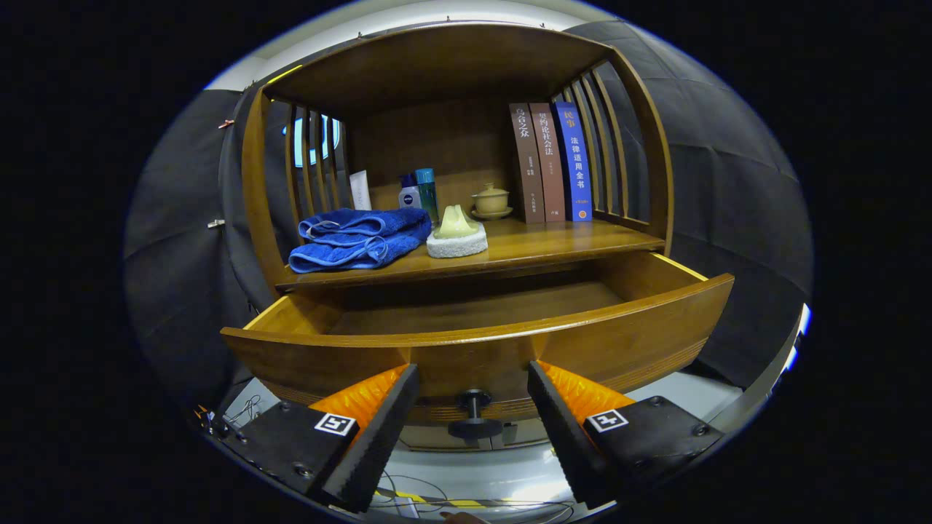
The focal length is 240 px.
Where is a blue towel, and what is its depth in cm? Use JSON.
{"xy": [360, 239], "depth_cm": 27.8}
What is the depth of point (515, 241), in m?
0.306
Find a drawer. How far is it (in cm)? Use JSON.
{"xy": [613, 317], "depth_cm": 12.9}
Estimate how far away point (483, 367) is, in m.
0.138
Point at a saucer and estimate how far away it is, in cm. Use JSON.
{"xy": [503, 213], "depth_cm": 46.5}
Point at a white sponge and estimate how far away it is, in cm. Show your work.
Position in the image: (445, 248)
Endpoints: (427, 248), (486, 236)
Size in the image = √((486 − 427)² + (248 − 236)²) = 60 px
Physical size ≈ 6.9 cm
Distance from the camera = focal length × physical size / size in the image = 240 × 6.9 / 60 = 27.6 cm
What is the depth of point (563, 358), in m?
0.138
